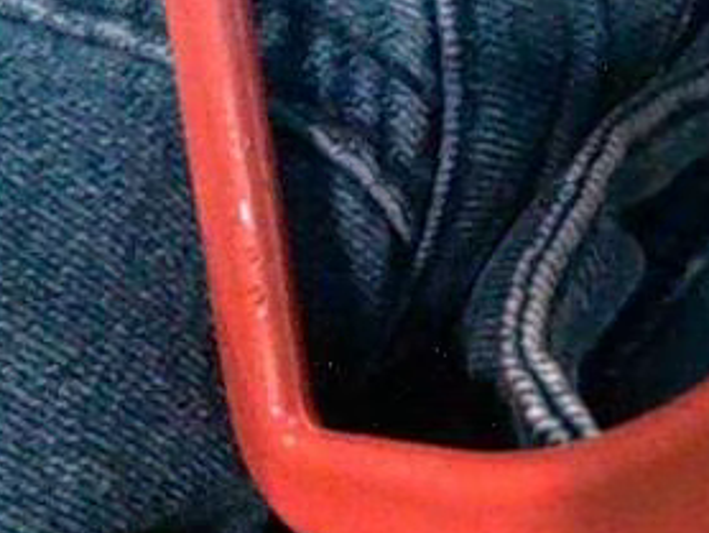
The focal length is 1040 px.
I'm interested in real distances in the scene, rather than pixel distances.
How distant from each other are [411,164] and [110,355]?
0.03 meters

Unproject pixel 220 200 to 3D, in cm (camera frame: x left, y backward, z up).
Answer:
(0.8, -6.2, 0.4)

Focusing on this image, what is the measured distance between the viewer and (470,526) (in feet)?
0.18

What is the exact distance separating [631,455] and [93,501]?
0.03 meters

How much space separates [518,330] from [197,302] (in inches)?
0.87

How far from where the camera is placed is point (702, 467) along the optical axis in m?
0.05

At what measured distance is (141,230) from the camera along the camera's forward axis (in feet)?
0.22

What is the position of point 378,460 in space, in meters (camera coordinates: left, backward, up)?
(-0.001, -0.063, -0.012)

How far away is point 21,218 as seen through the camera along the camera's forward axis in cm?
6.8

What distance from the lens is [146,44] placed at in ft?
0.24

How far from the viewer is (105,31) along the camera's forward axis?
2.83 inches

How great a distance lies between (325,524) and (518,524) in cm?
1.5

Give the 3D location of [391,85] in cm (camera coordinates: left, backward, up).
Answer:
(-0.3, -7.6, 1.3)

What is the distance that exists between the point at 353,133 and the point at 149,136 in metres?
0.01

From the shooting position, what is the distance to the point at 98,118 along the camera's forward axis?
7.0 centimetres

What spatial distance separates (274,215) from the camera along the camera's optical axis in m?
0.06

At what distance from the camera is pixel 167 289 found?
0.07 metres
